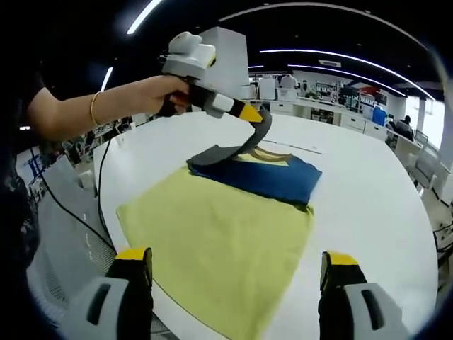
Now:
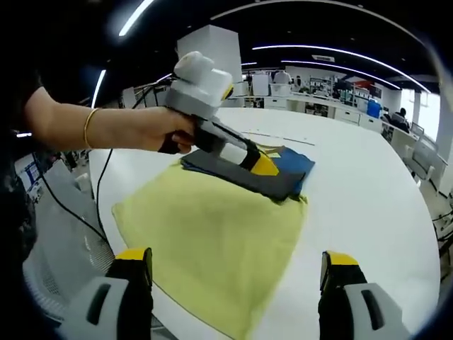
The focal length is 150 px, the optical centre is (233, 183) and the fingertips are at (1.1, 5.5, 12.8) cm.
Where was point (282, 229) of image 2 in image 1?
[287, 238]
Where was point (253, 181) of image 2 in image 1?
[261, 189]
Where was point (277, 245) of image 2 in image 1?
[282, 254]
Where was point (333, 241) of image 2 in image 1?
[337, 247]
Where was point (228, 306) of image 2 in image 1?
[233, 313]
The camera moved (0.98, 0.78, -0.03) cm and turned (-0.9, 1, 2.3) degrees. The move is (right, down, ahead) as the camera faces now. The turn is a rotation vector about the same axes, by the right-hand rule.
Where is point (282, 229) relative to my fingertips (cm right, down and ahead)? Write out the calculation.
In image 1: (287, 238)
Lens distortion: small
Without the rotation = (287, 238) rotated by (0.9, -1, -2.3) degrees = (286, 233)
Disparity in x = 286 − 282 = 4 px, too small to triangulate
Depth ≈ 20.6 cm
Right of the camera ≈ 7.1 cm
Down from the camera ≈ 6.9 cm
From the fingertips = (right, down, depth) − fingertips = (7.1, 6.9, 20.6) − (1.1, 5.5, 12.8) = (6.0, 1.4, 7.8) cm
Would closing now pinch that exact spot? no
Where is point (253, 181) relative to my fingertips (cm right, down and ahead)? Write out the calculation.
In image 1: (261, 189)
Lens distortion: small
Without the rotation = (261, 189) rotated by (0.9, -1, -2.3) degrees = (258, 186)
Disparity in x = 258 − 253 = 5 px, too small to triangulate
Depth ≈ 30.1 cm
Right of the camera = (x − centre x) × depth / focal length = (253 − 233) × 30.1 / 150 = 4.0 cm
Down from the camera = (y − centre y) × depth / focal length = (181 − 183) × 30.1 / 150 = -0.4 cm
From the fingertips = (right, down, depth) − fingertips = (4.0, -0.4, 30.1) − (1.1, 5.5, 12.8) = (2.9, -5.9, 17.3) cm
Would closing now pinch that exact spot? no
